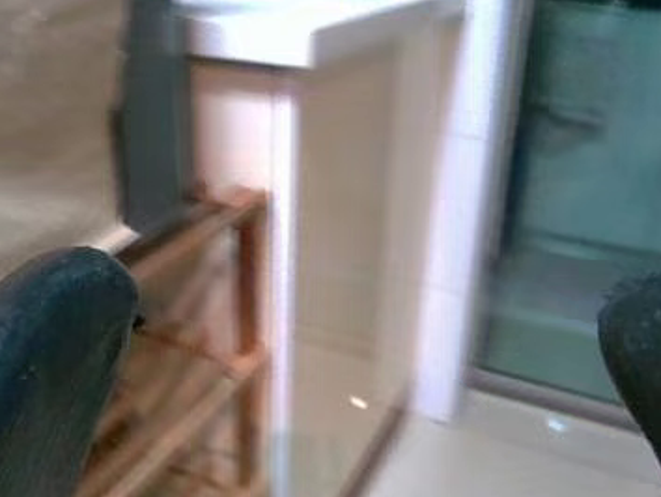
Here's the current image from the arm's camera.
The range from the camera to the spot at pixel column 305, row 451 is 942mm.
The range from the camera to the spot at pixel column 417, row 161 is 1104mm.
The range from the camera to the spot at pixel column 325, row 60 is 725mm.
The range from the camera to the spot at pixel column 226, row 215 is 718mm.
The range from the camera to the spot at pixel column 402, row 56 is 955mm.
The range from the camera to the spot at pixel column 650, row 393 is 92mm.
